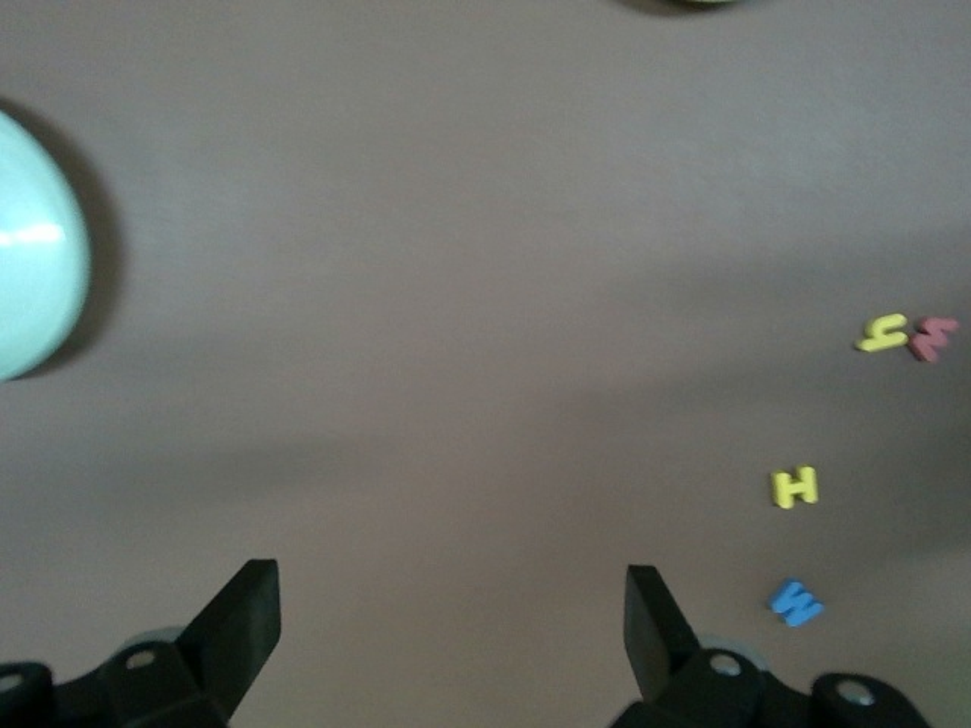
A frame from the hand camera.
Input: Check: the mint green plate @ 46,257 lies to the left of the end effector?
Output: yes
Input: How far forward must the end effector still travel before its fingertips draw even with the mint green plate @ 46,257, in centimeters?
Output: 24.8 centimeters
